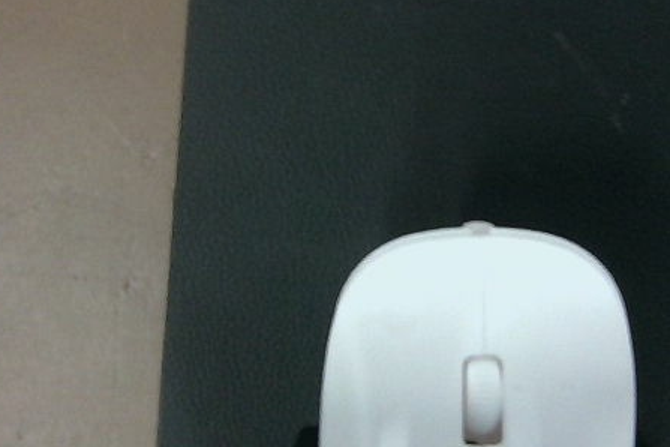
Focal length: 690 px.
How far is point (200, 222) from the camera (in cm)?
16.3
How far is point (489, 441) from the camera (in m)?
0.123
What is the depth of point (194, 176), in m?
0.160
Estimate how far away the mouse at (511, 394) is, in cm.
12.3
